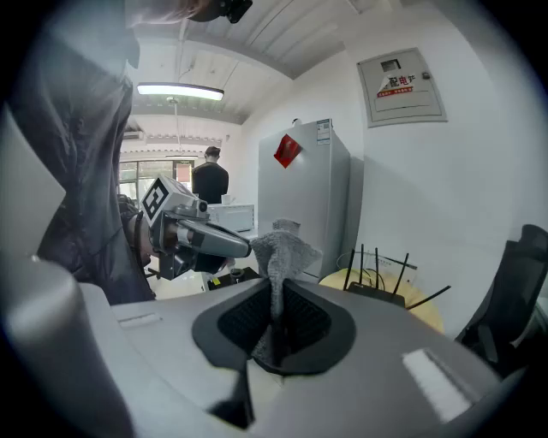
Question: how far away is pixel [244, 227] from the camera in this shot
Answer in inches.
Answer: Approximately 44.9in.

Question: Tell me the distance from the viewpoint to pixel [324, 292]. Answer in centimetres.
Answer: Approximately 7.6cm.

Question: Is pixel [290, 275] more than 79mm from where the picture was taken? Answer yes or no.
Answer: Yes.

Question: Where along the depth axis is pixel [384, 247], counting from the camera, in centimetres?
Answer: Approximately 61.4cm.

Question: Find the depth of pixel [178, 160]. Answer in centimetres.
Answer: Approximately 356.5cm.

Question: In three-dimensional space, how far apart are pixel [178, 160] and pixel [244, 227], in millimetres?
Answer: Approximately 4352mm.

